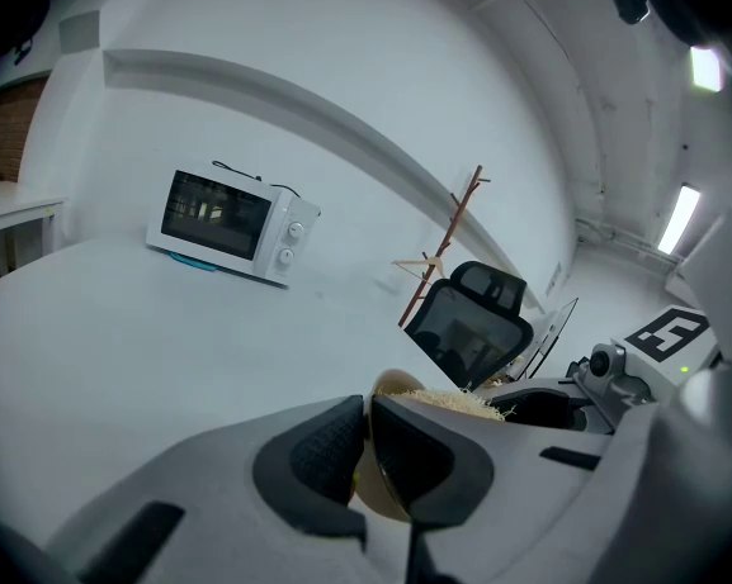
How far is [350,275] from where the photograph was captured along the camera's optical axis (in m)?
1.128

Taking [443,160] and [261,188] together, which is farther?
[443,160]

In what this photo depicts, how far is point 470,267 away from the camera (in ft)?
2.699

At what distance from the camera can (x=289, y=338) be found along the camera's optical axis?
0.330 meters

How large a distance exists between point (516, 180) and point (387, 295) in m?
1.436

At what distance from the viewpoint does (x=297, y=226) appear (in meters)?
0.460

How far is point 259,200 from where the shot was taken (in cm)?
41.3

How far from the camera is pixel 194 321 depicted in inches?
9.49

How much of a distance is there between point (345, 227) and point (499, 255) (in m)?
1.420

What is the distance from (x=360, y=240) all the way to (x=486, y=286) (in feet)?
2.266

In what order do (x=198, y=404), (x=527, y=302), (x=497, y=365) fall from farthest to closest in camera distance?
(x=527, y=302) > (x=497, y=365) > (x=198, y=404)

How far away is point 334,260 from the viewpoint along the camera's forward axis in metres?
1.051

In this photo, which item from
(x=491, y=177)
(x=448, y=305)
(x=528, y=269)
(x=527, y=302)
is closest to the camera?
(x=448, y=305)

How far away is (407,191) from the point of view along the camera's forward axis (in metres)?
1.062

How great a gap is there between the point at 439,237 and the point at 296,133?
1.072m

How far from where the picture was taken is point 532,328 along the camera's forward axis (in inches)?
22.09

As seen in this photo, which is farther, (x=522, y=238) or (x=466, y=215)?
(x=522, y=238)

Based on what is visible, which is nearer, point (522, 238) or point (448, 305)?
point (448, 305)

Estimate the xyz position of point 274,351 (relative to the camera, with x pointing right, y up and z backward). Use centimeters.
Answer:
(-14.6, -9.4, -28.0)

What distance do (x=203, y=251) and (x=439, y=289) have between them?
948 millimetres

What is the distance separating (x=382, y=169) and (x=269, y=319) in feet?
3.241

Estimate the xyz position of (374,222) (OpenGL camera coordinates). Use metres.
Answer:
(0.051, 0.399, -1.061)

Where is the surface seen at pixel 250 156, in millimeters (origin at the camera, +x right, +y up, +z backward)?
(-522, 627, -698)
